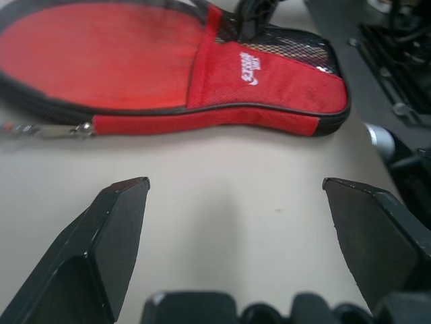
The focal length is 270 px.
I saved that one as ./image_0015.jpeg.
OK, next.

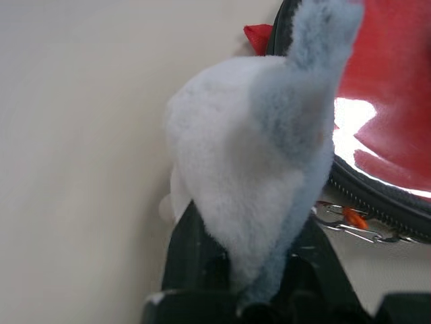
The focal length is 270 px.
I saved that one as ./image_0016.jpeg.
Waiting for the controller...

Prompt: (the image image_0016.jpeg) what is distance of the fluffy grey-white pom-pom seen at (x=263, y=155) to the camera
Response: It's roughly 0.058 m from the lens.

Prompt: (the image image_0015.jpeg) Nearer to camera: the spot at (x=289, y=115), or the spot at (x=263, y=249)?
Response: The closer one is the spot at (x=263, y=249).

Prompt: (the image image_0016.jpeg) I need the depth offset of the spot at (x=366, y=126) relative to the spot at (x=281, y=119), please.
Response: The spot at (x=366, y=126) is farther by 0.081 m.

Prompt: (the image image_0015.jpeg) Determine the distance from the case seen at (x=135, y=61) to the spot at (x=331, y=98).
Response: 0.149 m

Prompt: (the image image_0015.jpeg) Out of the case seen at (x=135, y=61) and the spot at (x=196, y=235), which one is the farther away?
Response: the case seen at (x=135, y=61)

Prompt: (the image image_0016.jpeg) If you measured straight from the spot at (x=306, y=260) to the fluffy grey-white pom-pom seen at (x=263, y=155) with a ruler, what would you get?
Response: They're about 0.025 m apart.

